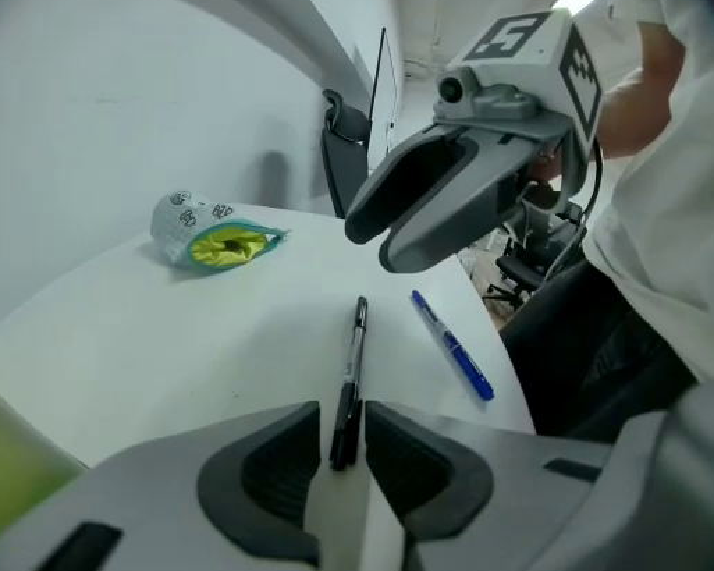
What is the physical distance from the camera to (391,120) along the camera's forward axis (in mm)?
1728

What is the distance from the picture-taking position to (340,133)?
2.249 ft

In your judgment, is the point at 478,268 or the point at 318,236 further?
the point at 478,268

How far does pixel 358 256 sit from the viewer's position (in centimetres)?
31.4

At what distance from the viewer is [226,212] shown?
0.809ft

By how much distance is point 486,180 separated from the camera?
7.8 centimetres

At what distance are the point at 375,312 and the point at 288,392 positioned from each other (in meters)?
0.113

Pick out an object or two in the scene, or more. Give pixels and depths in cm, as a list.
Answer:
- blue pen [453,347]: 16.7 cm
- black pen [351,376]: 13.0 cm

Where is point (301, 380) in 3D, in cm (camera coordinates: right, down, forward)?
(-3.7, 6.3, 12.8)

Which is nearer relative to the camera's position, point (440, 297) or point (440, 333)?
point (440, 333)

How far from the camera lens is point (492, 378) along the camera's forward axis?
150 mm

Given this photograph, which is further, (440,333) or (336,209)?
(336,209)

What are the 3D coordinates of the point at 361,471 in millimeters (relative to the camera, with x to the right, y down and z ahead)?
(4, 95, 85)

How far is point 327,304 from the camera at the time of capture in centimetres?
20.5

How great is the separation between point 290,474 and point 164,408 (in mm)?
91

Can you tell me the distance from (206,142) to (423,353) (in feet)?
2.366

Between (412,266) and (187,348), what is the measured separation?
0.168 metres

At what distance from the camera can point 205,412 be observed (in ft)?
0.306
